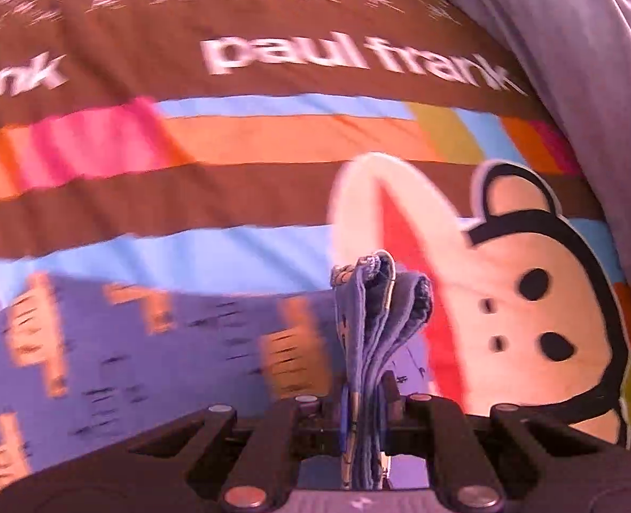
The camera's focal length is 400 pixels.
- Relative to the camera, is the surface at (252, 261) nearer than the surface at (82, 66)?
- yes
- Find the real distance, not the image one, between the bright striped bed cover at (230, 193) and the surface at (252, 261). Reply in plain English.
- I'd say 6.5 cm.
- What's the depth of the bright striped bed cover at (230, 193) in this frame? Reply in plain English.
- Depth: 32.9 cm.
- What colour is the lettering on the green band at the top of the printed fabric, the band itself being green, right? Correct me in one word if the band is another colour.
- Brown
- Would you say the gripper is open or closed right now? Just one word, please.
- Closed
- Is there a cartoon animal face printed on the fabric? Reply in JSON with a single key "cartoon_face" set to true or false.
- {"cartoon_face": true}
